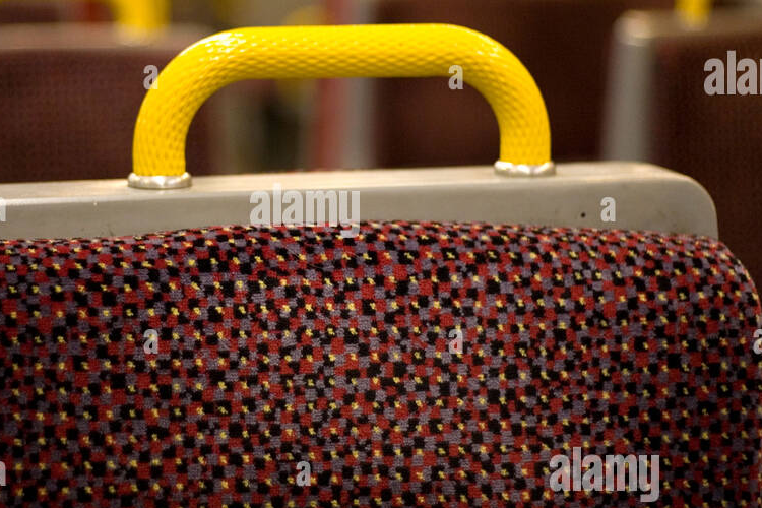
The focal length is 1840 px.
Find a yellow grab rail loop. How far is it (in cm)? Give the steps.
Location: (335, 63)
Edges: (145, 96), (529, 75)
Apparent size = √((529 − 145)² + (96 − 75)²) = 385 px
True size ≈ 18.0 cm
Depth = focal length × true size / apparent size = 1840 × 18.0 / 385 = 86.0 cm
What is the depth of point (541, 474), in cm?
83.5
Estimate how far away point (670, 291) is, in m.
0.840
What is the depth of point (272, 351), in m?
0.827
